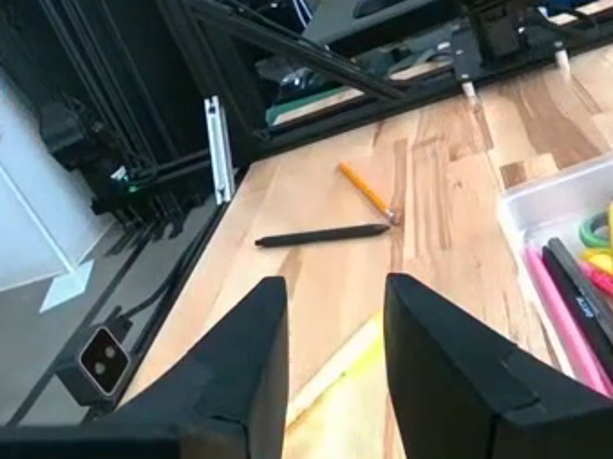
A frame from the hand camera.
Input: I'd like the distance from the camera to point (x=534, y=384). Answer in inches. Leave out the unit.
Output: 2.6
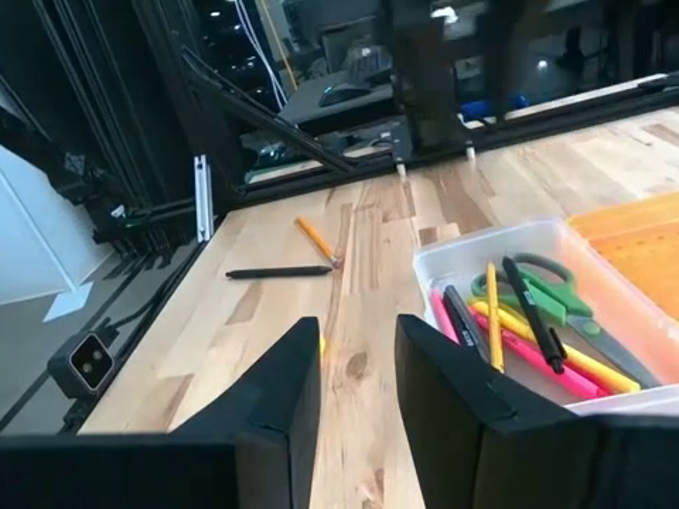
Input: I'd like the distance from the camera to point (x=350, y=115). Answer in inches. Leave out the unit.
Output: 41.9
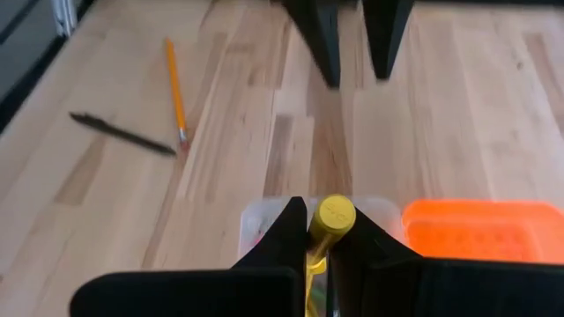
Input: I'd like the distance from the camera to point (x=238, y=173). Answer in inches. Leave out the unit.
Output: 11.6
